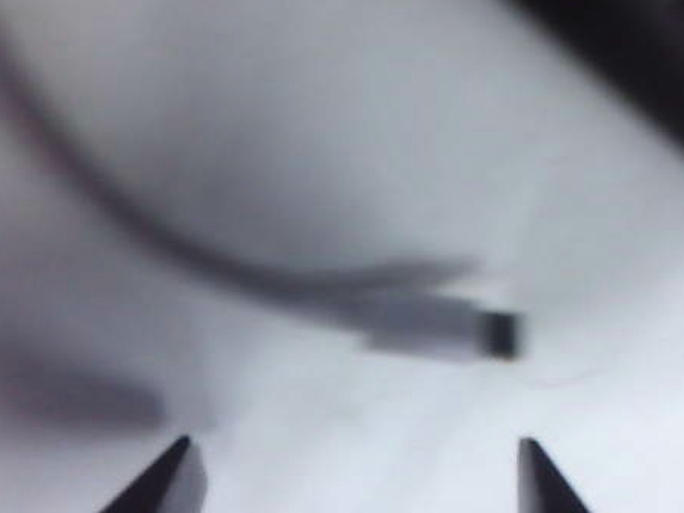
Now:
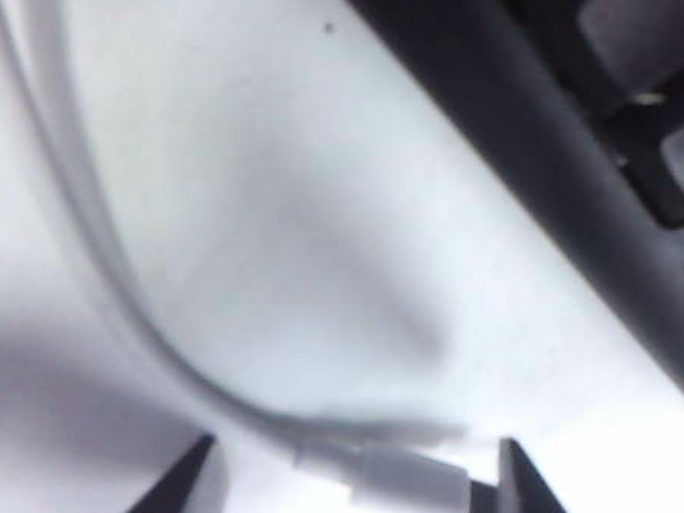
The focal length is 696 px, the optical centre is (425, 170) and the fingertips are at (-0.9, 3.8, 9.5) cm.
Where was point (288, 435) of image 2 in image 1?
[286, 293]
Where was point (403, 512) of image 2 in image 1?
[415, 353]
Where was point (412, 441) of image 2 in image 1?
[425, 282]
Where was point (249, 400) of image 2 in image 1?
[235, 258]
